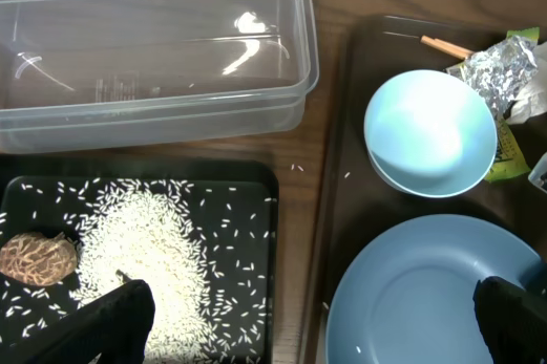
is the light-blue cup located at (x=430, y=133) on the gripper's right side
yes

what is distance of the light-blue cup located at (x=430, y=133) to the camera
Roughly 35cm from the viewpoint.

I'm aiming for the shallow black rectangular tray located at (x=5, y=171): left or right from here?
Confirmed: left.

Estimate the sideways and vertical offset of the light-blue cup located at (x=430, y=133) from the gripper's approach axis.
You'd move 12cm right and 4cm down.

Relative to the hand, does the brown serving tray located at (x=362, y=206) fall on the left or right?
That's right.

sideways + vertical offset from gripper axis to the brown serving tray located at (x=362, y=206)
Shift 5cm right and 10cm down.

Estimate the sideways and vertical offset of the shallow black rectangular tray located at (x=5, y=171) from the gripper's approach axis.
Move the gripper 29cm left and 6cm down.

